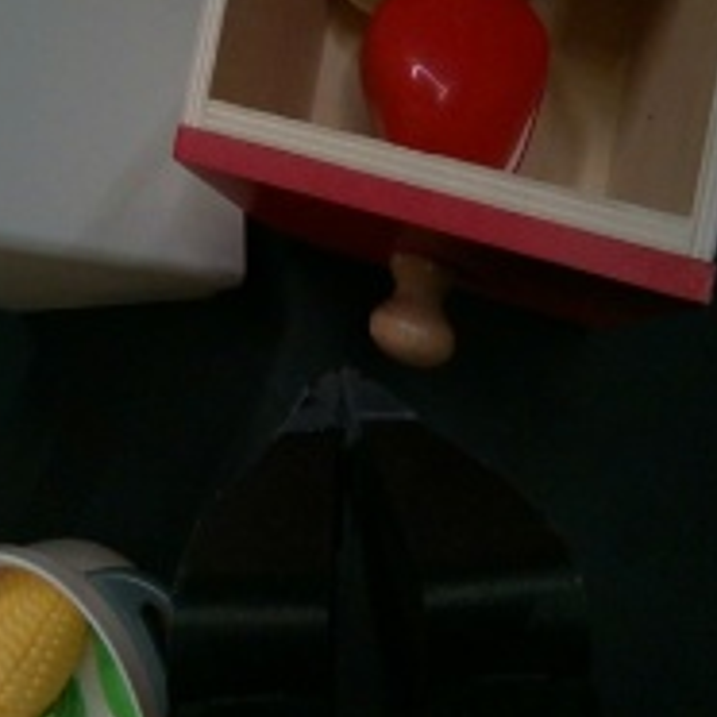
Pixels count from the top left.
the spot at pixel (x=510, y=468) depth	213 mm
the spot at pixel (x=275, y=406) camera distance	226 mm
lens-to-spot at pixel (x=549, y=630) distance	74 mm
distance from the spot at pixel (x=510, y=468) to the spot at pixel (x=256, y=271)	106 mm
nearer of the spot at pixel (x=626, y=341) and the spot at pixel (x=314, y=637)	the spot at pixel (x=314, y=637)
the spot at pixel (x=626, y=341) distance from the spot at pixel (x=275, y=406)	123 mm
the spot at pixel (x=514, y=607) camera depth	74 mm
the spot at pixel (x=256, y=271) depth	229 mm
